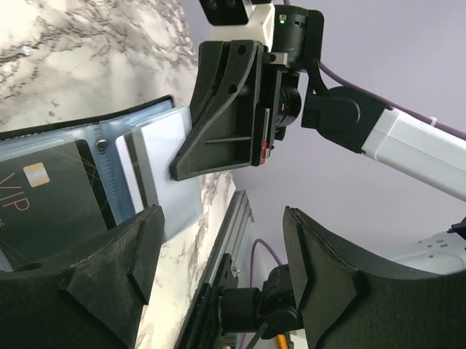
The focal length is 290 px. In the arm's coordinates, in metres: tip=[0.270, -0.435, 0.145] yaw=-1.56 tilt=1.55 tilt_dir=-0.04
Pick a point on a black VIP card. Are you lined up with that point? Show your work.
Black VIP card: at (51, 179)
Going straight down, the gripper lands at: (35, 246)
Error right in the picture ~ -0.039 m, ignoring height (the point only appears right of the landing spot because of the viewpoint)
Error up in the picture ~ 0.015 m
Picture right, in the arm's axes = (cos(yaw), sin(yaw)) = (cos(-1.56), sin(-1.56)) = (0.011, -1.000)
Picture up, in the arm's axes = (-sin(yaw), cos(yaw)) = (1.000, 0.011)
Move = error right * picture right + error up * picture up = -0.039 * (0.011, -1.000) + 0.015 * (1.000, 0.011) = (0.015, 0.039) m
Target = tip + move = (0.270, -0.435) + (0.015, 0.039) = (0.285, -0.396) m
Distance to move = sqrt(0.015**2 + 0.039**2) = 0.042 m
Lined up (within 0.02 m)? 0.042 >= 0.02, so no
